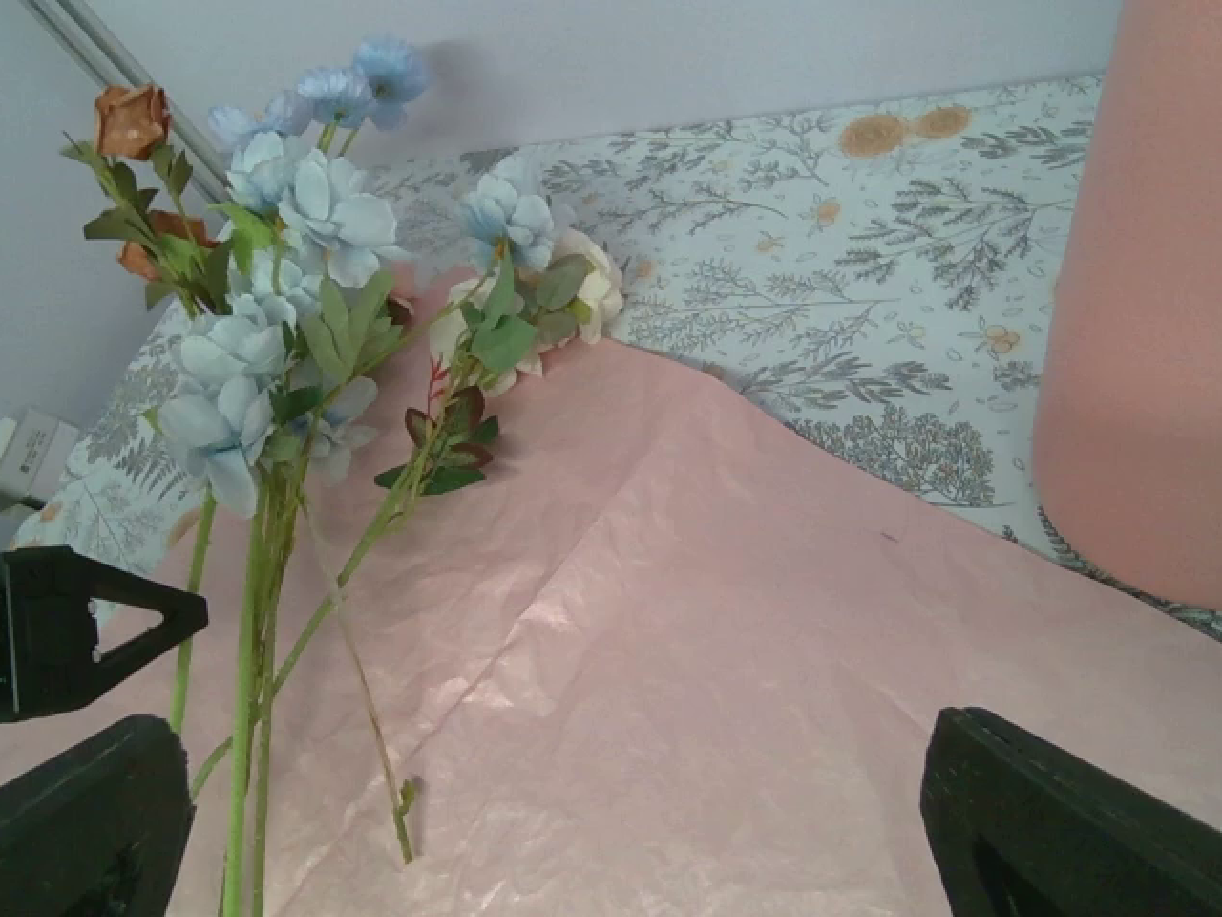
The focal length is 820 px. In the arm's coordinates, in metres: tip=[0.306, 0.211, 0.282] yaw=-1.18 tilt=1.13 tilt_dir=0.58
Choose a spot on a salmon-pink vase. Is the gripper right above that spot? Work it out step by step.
Salmon-pink vase: at (1194, 438)
Going straight down, the gripper lands: below the image
Gap right in the image ≈ 0.136 m
Gap up in the image ≈ 0.122 m
Image right, in the arm's axes = (cos(yaw), sin(yaw)) = (cos(-1.18), sin(-1.18)) = (0.381, -0.925)
Image up, in the arm's axes = (-sin(yaw), cos(yaw)) = (0.925, 0.381)
Move = gap right · image right + gap up · image up = 0.136 · (0.381, -0.925) + 0.122 · (0.925, 0.381) = (0.165, -0.079) m
New position = tip + move = (0.306, 0.211) + (0.165, -0.079) = (0.471, 0.132) m
Length of the move = √(0.165² + (-0.079)²) = 0.183 m
Lined up (within 0.02 m)? 0.183 ≥ 0.02, so no
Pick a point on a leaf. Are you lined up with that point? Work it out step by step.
Leaf: at (564, 277)
Going straight down, the gripper lands: below the image
Gap right in the image ≈ -0.086 m
Gap up in the image ≈ 0.349 m
Image right, in the arm's axes = (cos(yaw), sin(yaw)) = (cos(-1.18), sin(-1.18)) = (0.381, -0.925)
Image up, in the arm's axes = (-sin(yaw), cos(yaw)) = (0.925, 0.381)
Move = gap right · image right + gap up · image up = -0.086 · (0.381, -0.925) + 0.349 · (0.925, 0.381) = (0.290, 0.213) m
New position = tip + move = (0.306, 0.211) + (0.290, 0.213) = (0.596, 0.424) m
Length of the move = √(0.290² + 0.213²) = 0.360 m
Lined up (within 0.02 m)? 0.360 ≥ 0.02, so no
